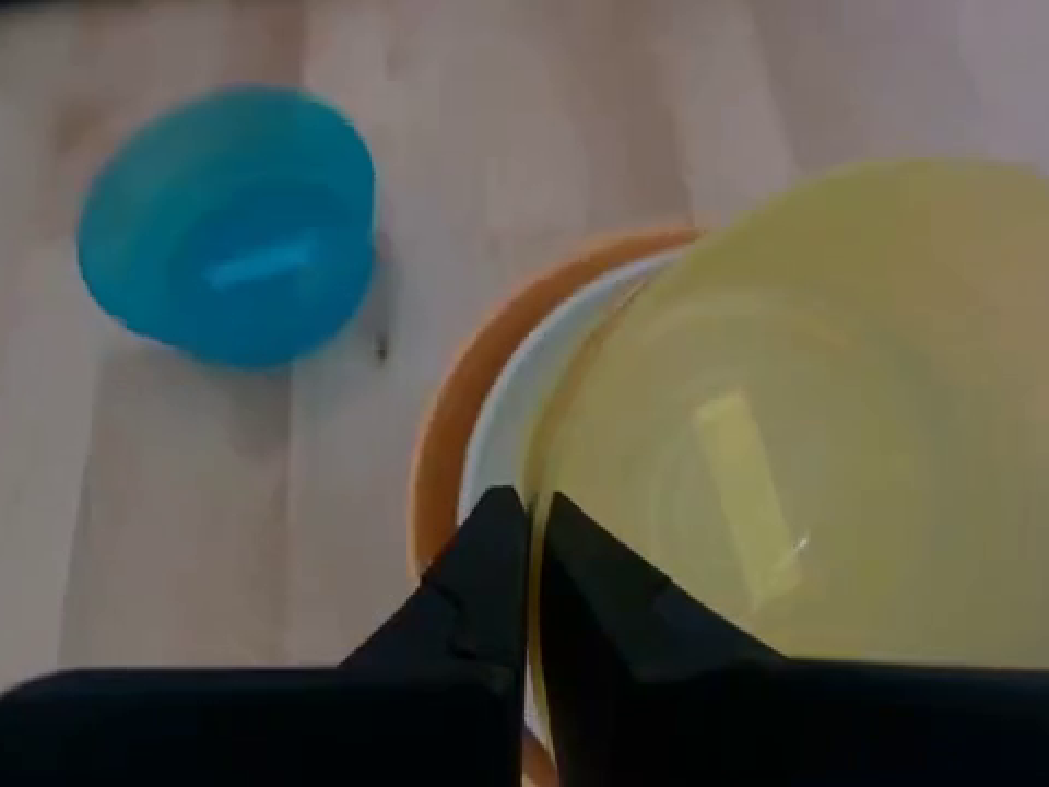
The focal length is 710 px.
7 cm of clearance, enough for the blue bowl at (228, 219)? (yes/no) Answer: no
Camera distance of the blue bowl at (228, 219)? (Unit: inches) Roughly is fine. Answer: Roughly 13 in.
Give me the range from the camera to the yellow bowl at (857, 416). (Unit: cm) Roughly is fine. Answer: It's roughly 14 cm from the lens.
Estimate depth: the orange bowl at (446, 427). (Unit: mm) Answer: That's 202 mm.
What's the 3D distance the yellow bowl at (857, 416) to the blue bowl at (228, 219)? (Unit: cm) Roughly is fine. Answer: Somewhere around 28 cm.
